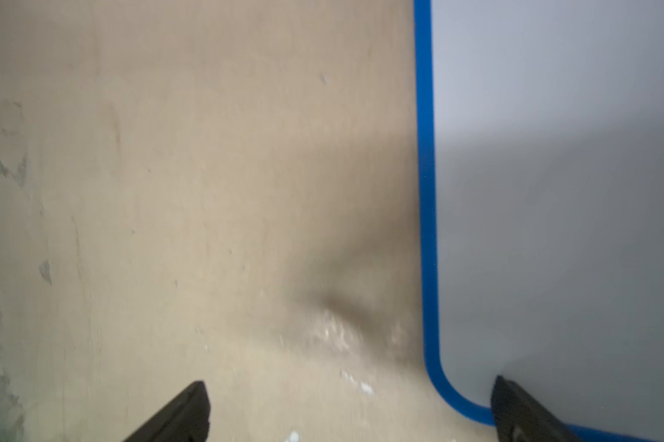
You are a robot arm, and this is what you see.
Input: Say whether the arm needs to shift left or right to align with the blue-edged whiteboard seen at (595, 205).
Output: Relative to the end effector, the blue-edged whiteboard seen at (595, 205) falls on the right.
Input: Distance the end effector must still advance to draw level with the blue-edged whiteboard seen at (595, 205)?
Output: The forward distance from the fingertips along the gripper's axis to the blue-edged whiteboard seen at (595, 205) is 2.2cm.
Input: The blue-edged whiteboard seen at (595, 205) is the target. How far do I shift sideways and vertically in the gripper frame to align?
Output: In the gripper's frame, pointing the fingers straight at the blue-edged whiteboard seen at (595, 205) calls for a shift of 7.3cm right and 5.6cm up.
